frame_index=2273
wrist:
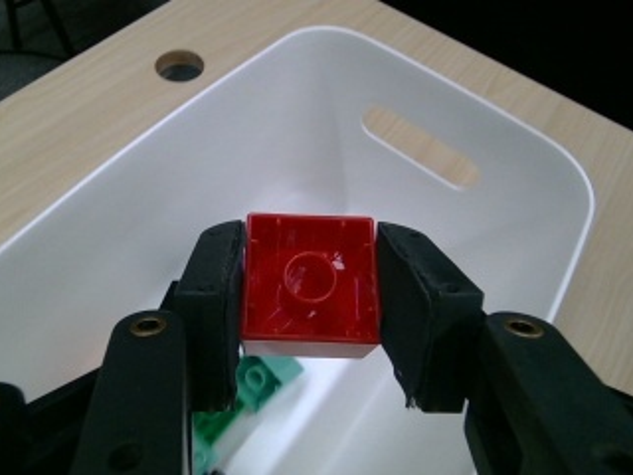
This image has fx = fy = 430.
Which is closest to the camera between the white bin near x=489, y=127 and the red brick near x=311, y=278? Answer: the red brick
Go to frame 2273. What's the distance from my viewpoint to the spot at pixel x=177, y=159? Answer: roughly 0.22 meters
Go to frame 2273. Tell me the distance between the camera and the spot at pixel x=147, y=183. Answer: roughly 0.21 meters
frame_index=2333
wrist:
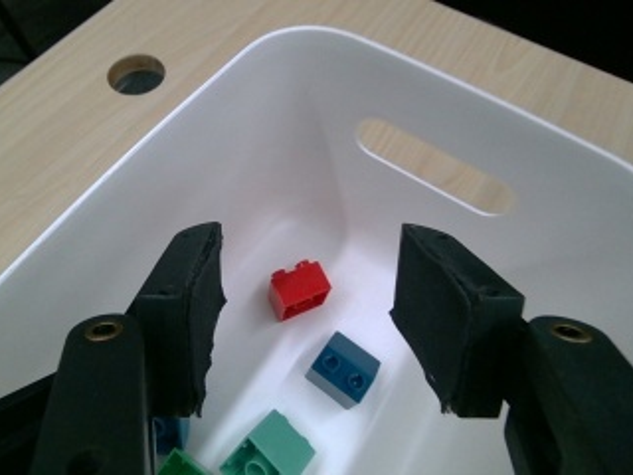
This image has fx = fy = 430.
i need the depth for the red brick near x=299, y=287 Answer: roughly 0.25 meters
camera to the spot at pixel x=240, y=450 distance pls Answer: roughly 0.21 meters
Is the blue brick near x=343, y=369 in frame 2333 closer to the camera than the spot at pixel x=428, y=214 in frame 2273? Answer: yes
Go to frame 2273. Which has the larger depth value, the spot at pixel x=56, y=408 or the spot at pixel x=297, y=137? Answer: the spot at pixel x=297, y=137
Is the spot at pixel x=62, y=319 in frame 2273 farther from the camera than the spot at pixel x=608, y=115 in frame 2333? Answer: no
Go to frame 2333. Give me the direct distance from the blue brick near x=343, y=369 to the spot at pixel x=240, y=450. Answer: roughly 0.07 meters
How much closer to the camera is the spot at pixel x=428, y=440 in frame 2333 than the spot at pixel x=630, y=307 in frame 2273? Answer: 0.12 meters
